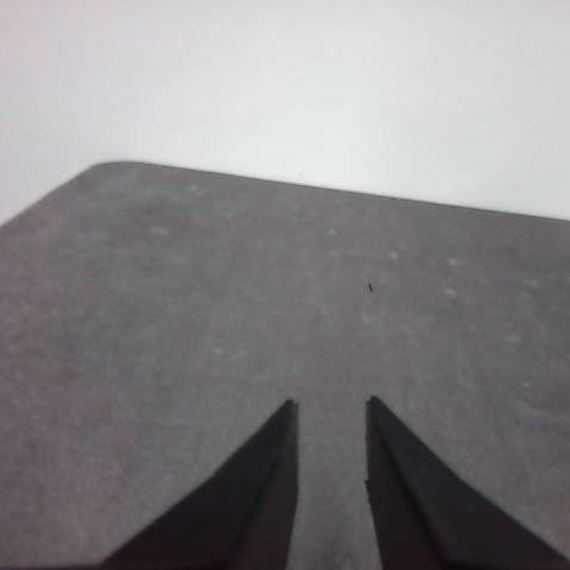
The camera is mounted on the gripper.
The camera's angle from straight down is 62°.
